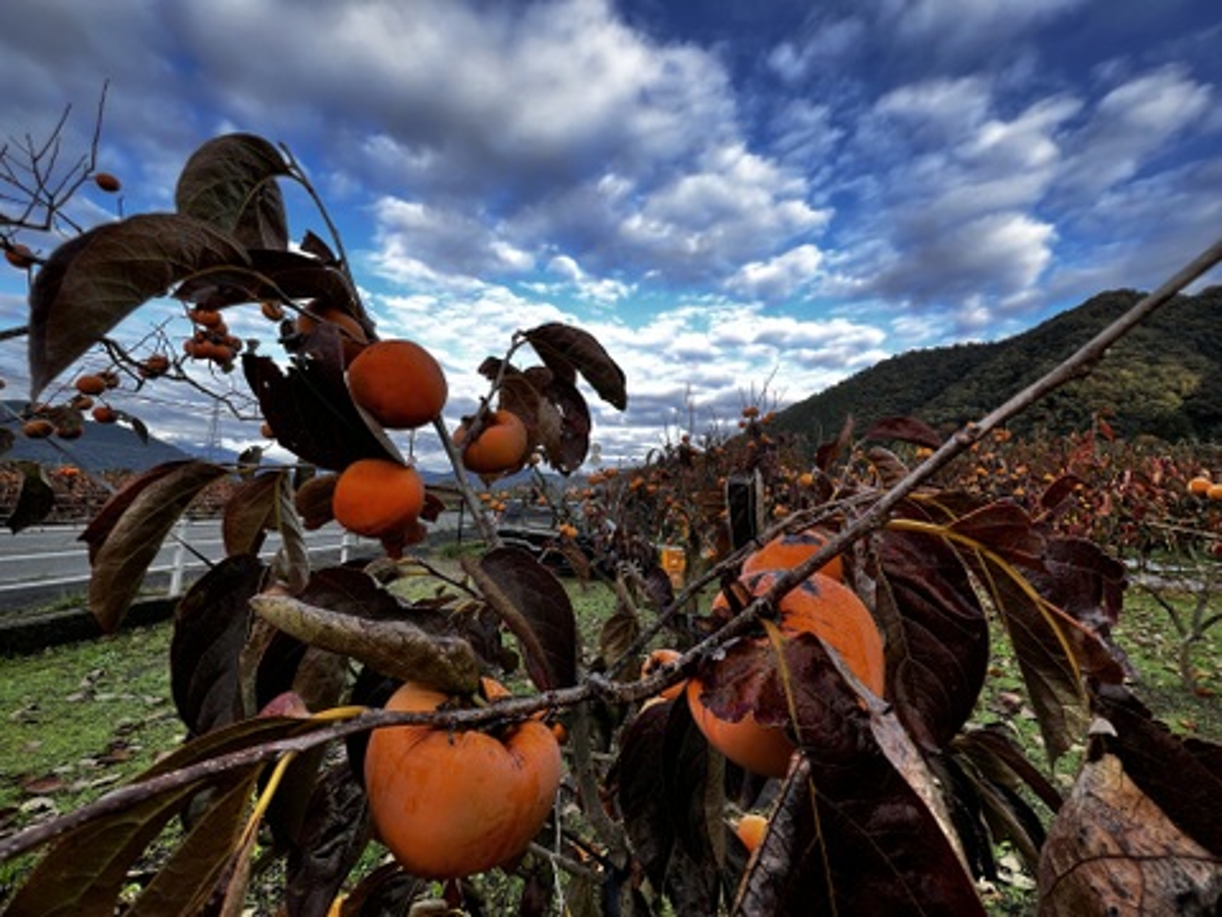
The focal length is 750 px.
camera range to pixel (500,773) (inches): 13
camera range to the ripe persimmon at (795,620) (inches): 12
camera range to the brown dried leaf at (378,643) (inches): 11
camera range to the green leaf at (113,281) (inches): 13
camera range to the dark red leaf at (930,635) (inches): 13
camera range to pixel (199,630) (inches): 18
